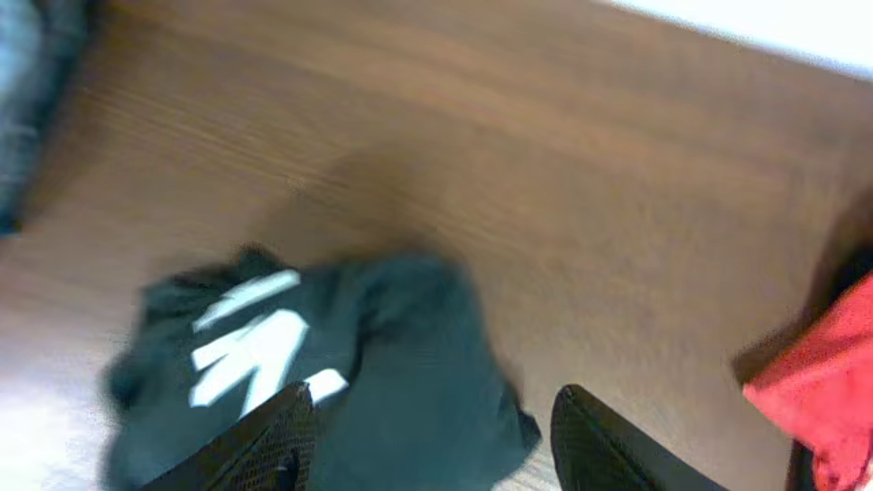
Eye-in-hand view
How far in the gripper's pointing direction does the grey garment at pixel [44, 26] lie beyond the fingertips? Around 12.1 in
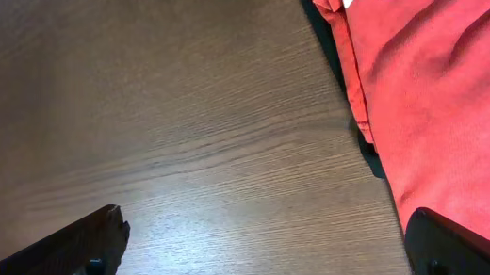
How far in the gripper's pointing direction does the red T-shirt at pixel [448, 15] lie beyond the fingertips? Around 3.9 in
